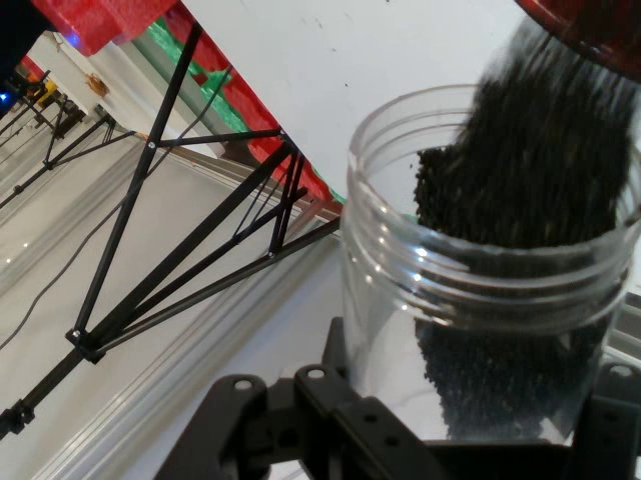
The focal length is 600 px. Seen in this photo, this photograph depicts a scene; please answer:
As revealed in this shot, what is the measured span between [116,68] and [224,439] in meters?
1.476

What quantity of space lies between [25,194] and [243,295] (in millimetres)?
3149

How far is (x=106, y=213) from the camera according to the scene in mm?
2704

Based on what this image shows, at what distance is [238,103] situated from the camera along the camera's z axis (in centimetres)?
106.8

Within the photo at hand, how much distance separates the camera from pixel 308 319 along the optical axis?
992 mm

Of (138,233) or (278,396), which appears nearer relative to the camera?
(278,396)

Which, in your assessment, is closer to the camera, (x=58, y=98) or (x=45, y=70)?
(x=45, y=70)

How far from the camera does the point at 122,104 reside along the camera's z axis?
1964 millimetres

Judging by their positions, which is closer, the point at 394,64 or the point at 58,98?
the point at 394,64

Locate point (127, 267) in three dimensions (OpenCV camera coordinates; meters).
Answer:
(-0.570, 0.076, 1.804)

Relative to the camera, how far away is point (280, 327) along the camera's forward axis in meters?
1.019

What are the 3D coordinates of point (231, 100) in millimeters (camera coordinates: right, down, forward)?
(-158, -255, 1089)

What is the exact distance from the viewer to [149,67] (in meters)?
1.238

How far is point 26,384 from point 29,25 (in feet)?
4.726

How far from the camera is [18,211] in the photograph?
3580 mm

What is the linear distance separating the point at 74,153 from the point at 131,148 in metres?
0.588

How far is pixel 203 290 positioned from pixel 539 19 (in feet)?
2.224

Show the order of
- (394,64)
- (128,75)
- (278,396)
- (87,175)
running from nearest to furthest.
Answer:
(278,396) → (394,64) → (128,75) → (87,175)

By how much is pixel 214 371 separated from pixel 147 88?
0.659 meters

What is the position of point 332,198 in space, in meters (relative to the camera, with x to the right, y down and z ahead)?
(0.022, -0.080, 1.106)

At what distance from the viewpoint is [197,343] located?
1.016 metres

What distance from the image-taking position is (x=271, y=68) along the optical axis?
64.9 cm

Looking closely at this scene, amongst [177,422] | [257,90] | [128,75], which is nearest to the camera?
[257,90]
